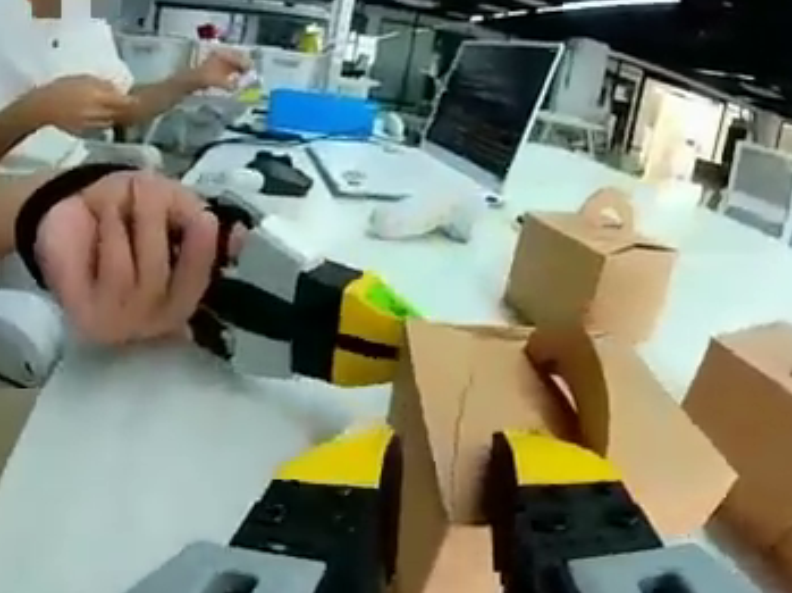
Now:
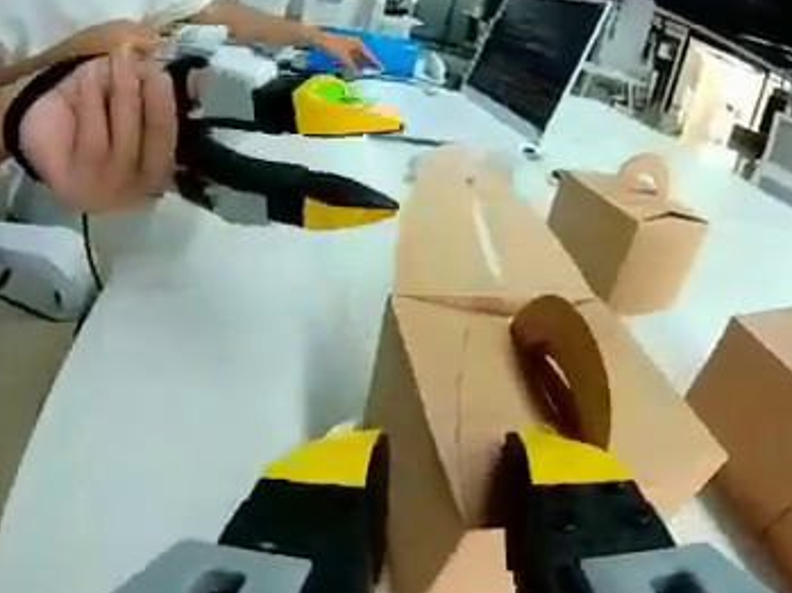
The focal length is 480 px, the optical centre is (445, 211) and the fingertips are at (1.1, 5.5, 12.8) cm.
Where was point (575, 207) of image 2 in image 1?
[540, 249]
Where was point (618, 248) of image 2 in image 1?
[586, 284]
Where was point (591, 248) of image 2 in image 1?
[558, 287]
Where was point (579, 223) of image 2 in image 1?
[545, 264]
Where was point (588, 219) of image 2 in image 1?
[554, 258]
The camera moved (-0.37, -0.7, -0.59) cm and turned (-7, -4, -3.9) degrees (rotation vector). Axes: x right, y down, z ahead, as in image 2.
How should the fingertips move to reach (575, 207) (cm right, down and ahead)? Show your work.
In image 1: (540, 249)
Lens distortion: small
Without the rotation = (540, 249) rotated by (7, 4, 3.9) degrees = (574, 198)
Parallax in y = 198 - 207 = -9 px, too small to triangulate
Estimated depth: about 37.2 cm
Right of the camera: about 10.3 cm
Down from the camera: about -0.2 cm
Offset = (right, down, depth) - fingertips = (10.3, -0.2, 37.2) - (1.1, 5.5, 12.8) = (9.2, -5.7, 24.4) cm
Between the fingers? no
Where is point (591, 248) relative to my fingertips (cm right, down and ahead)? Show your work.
In image 1: (558, 287)
Lens distortion: too large to triangulate
Estimated depth: about 35.5 cm
Right of the camera: about 11.2 cm
Down from the camera: about 2.9 cm
Offset = (right, down, depth) - fingertips = (11.2, 2.9, 35.5) - (1.1, 5.5, 12.8) = (10.1, -2.6, 22.7) cm
Between the fingers? no
